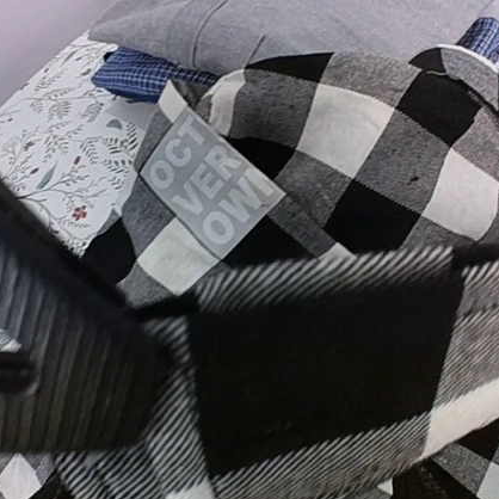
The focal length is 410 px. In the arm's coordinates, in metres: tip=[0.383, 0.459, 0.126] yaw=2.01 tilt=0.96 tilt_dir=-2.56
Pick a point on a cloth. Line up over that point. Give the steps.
Cloth: at (214, 28)
Where the gripper would land: (247, 473)
Offset right in the picture ≈ -0.014 m
Offset up in the picture ≈ 0.223 m
Picture right, in the arm's axes = (cos(yaw), sin(yaw)) = (cos(2.01), sin(2.01)) = (-0.425, 0.905)
Picture up, in the arm's axes = (-sin(yaw), cos(yaw)) = (-0.905, -0.425)
Move = offset right × picture right + offset up × picture up = -0.014 × (-0.425, 0.905) + 0.223 × (-0.905, -0.425) = (-0.196, -0.107) m
Goal = tip + move = (0.383, 0.459) + (-0.196, -0.107) = (0.187, 0.352) m
Distance to move = √((-0.196)² + (-0.107)²) = 0.223 m
Lined up before the move (within 0.02 m)? 0.223 ≥ 0.02, so no
